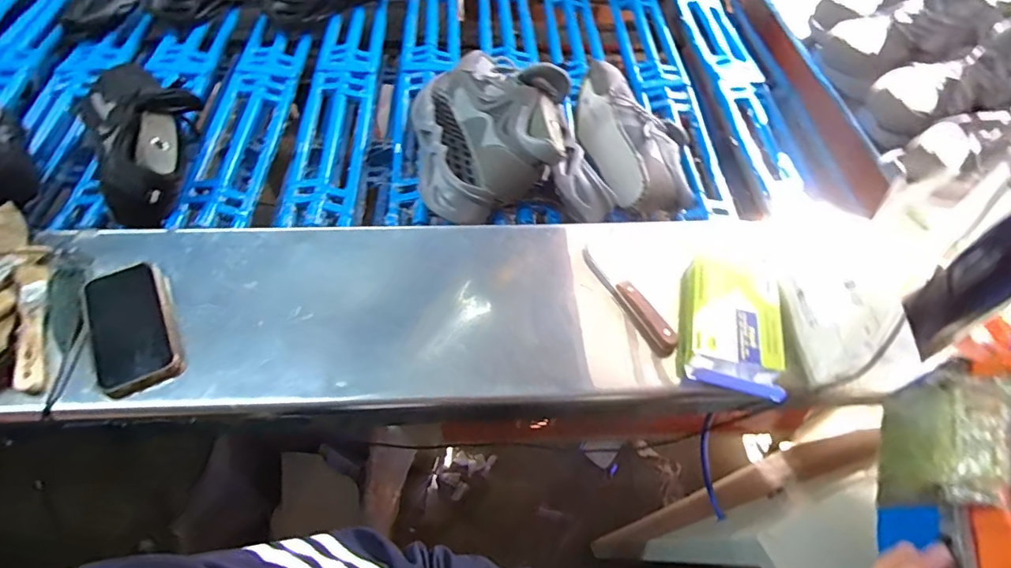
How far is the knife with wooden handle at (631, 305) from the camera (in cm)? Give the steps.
Opposite edges: (586, 246), (670, 355)
Real size across the line of sight ~ 15.6 cm
Apparent size = sqrt((670 - 586)**2 + (355 - 246)**2) = 138 px
Focal length ~ 510 px
Distance = focal length * real size / apparent size = 510 * 15.6 / 138 = 57.7 cm
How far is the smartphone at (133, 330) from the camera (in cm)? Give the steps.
Opposite edges: (120, 269), (144, 389)
Real size across the line of sight ~ 12.6 cm
Apparent size = sqrt((144 - 120)**2 + (389 - 269)**2) = 122 px
Distance = focal length * real size / apparent size = 510 * 12.6 / 122 = 52.7 cm
